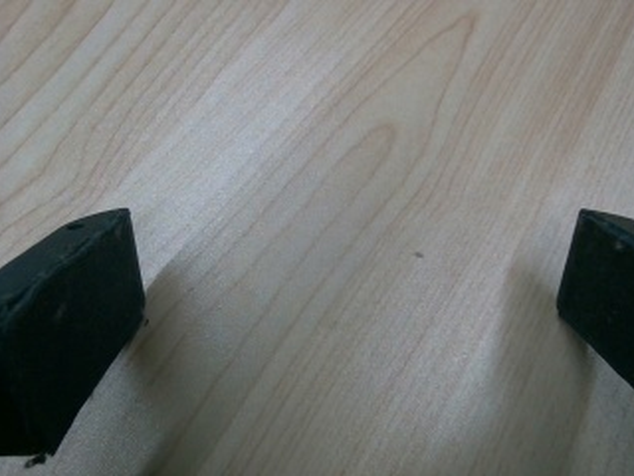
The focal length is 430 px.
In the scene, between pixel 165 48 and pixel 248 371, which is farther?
pixel 165 48

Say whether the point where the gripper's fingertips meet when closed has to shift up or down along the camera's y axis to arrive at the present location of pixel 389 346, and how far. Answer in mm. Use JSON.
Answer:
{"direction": "down", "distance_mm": 21}

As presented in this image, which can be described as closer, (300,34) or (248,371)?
(248,371)

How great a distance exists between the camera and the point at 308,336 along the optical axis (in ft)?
0.303

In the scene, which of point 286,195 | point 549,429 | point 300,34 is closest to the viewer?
point 549,429

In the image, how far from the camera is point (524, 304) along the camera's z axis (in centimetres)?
9.5

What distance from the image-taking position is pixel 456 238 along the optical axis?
0.101 meters

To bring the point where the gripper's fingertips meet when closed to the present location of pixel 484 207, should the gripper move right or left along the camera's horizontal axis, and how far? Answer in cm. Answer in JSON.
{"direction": "right", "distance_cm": 3.0}

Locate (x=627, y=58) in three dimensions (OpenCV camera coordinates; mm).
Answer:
(89, -52, 123)

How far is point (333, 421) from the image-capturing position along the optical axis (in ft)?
0.282

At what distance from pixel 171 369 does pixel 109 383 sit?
0.013 meters

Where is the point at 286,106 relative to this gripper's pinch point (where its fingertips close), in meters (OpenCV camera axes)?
(-0.019, -0.037, 0.004)

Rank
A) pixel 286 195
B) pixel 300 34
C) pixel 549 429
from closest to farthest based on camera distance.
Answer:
pixel 549 429
pixel 286 195
pixel 300 34

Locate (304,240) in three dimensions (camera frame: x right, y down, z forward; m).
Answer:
(-0.003, 0.001, 0.101)

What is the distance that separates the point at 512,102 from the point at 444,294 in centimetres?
5.9

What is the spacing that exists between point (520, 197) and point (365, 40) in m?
0.062

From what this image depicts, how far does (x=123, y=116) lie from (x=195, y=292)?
0.054m

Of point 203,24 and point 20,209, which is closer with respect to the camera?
point 20,209

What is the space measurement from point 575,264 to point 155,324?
8.6 cm

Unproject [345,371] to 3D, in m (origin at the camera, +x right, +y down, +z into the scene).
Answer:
(0.006, 0.028, 0.090)

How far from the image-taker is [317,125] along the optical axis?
0.113 m

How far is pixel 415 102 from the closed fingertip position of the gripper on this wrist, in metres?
0.042

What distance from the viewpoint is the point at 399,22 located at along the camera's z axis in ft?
0.418

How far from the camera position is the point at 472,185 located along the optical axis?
0.107 metres

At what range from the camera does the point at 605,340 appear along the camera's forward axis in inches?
2.95

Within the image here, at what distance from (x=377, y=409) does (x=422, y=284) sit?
1.13 inches

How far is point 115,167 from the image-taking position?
108 mm
